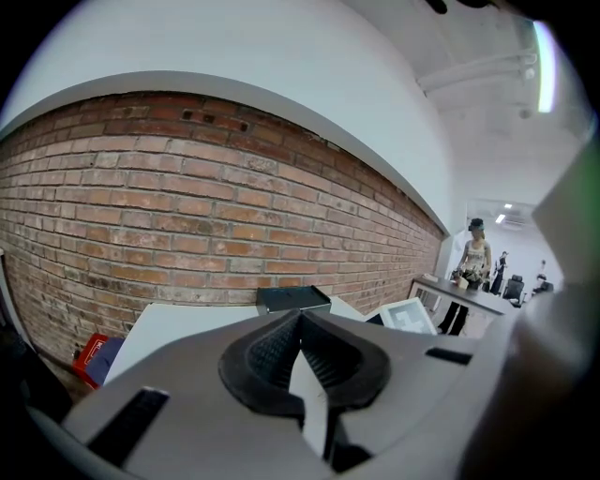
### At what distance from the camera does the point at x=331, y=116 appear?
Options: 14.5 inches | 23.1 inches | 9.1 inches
14.5 inches

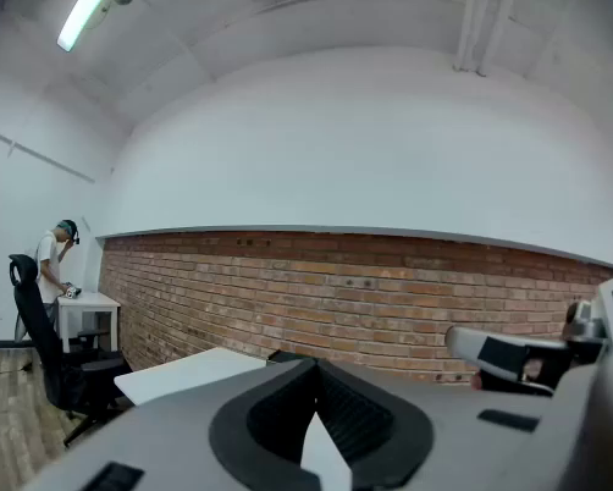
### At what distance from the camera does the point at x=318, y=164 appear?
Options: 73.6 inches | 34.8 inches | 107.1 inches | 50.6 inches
34.8 inches

